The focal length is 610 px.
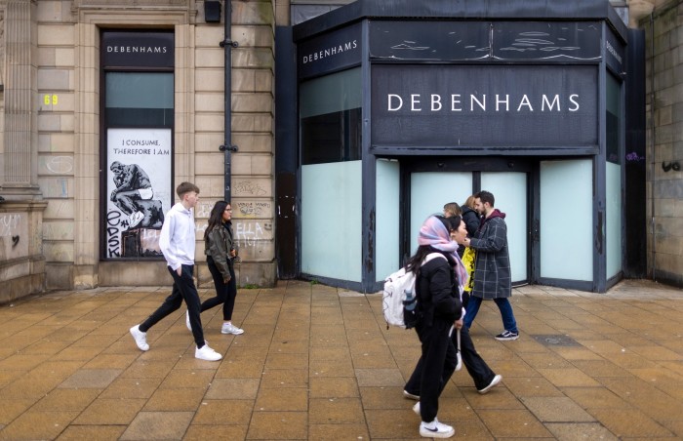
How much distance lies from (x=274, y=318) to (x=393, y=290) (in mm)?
4385

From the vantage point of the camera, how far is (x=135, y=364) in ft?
20.4

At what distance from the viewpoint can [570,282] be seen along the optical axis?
36.4 feet

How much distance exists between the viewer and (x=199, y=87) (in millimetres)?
11219

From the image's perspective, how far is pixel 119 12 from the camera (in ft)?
36.6

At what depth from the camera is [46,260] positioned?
36.1ft

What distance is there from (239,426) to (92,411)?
1.25 meters

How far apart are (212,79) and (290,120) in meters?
1.73

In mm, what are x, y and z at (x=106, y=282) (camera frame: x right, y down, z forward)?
(-4318, 1140, 11242)

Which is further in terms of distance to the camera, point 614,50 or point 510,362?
point 614,50

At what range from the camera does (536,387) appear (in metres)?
5.48

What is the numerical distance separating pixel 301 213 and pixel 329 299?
245cm

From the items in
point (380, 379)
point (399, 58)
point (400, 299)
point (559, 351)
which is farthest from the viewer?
point (399, 58)

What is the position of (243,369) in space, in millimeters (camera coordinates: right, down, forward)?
(-972, 1475, 6055)

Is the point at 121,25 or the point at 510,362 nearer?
the point at 510,362

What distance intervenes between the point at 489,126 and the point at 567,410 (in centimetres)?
683

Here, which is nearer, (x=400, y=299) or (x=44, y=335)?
(x=400, y=299)

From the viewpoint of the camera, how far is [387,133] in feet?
35.7

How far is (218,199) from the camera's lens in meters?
11.1

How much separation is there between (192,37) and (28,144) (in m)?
3.48

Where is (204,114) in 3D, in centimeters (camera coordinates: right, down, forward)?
(-252, -194, 1122)

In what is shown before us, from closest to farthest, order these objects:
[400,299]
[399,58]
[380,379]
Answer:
[400,299] < [380,379] < [399,58]

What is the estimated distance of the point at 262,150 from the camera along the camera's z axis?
11.2 m
